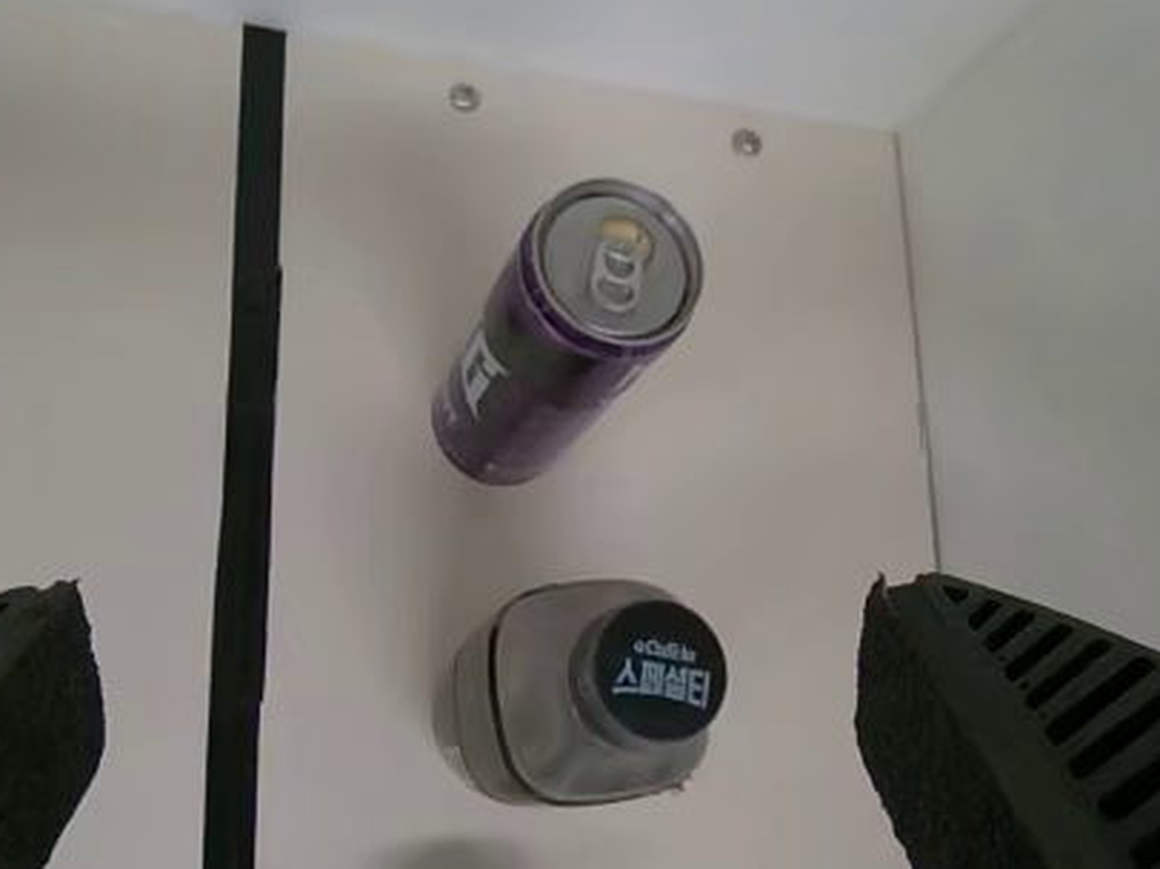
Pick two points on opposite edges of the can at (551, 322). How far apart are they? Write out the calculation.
Real size: about 5.1 cm
Opposite edges: (504, 275), (619, 390)
Size in the image = sqrt((619 - 504)^2 + (390 - 275)^2) = 163 px
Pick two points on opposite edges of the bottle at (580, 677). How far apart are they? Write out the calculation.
Real size: about 6.4 cm
Opposite edges: (580, 584), (580, 804)
Size in the image = 804 - 584 = 220 px
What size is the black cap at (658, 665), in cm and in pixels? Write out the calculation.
Real size: about 3.6 cm
Opposite edges: (658, 601), (658, 738)
Size in the image = 738 - 601 = 137 px
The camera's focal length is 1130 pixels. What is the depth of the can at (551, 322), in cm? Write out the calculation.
Distance = focal length * real size / size in the image = 1130 * 5.1 / 163 = 35.4 cm
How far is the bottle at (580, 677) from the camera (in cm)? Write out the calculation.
Distance = focal length * real size / size in the image = 1130 * 6.4 / 220 = 32.9 cm
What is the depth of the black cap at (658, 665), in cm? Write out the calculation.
Distance = focal length * real size / size in the image = 1130 * 3.6 / 137 = 29.7 cm
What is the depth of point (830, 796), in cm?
48.1
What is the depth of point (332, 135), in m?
0.484
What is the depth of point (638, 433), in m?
0.494
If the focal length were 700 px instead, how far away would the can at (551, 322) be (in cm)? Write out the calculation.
Distance = focal length * real size / size in the image = 700 * 5.1 / 163 = 21.9 cm
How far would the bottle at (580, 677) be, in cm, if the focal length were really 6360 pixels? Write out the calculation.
Distance = focal length * real size / size in the image = 6360 * 6.4 / 220 = 185.0 cm
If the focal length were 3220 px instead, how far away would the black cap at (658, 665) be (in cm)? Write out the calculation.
Distance = focal length * real size / size in the image = 3220 * 3.6 / 137 = 84.6 cm
